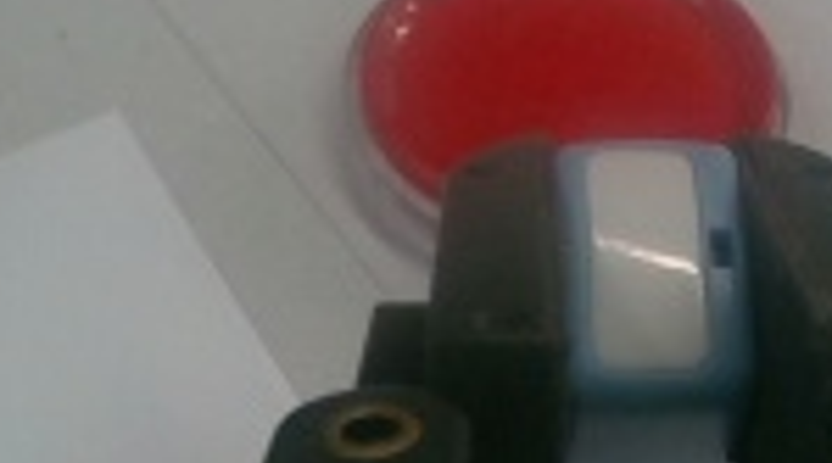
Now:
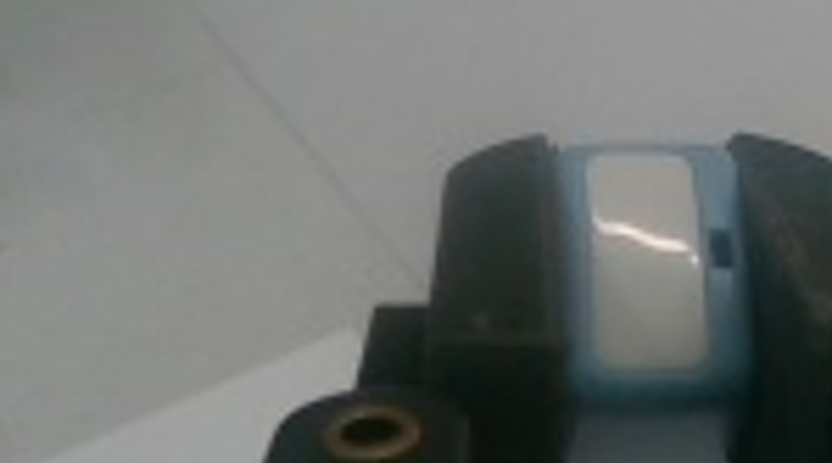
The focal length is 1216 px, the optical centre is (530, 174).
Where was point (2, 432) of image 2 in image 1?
out of view
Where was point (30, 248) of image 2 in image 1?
out of view
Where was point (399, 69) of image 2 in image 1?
out of view
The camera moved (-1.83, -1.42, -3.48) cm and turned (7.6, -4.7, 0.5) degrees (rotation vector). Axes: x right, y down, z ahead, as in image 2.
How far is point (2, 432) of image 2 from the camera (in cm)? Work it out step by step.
In image 1: out of view, so can't triangulate
Estimated depth ≈ 24.6 cm
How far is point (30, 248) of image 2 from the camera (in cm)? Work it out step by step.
In image 1: out of view, so can't triangulate
Estimated depth ≈ 28.6 cm
